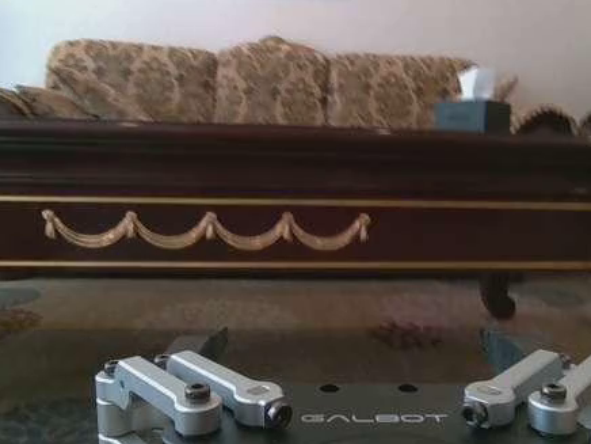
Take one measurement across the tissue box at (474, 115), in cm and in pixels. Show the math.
Actual size ≈ 15.1 cm
Opposite edges: (435, 112), (510, 119)
Apparent size = √((510 - 435)² + (119 - 112)²) = 75 px
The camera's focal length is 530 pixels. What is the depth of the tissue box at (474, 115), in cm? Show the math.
Depth = focal length × actual size / apparent size = 530 × 15.1 / 75 = 106.7 cm
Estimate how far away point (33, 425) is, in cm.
86.1
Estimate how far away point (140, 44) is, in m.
2.334
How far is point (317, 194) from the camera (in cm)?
72.2
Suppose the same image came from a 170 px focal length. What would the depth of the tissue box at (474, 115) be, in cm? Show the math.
Depth = focal length × actual size / apparent size = 170 × 15.1 / 75 = 34.2 cm
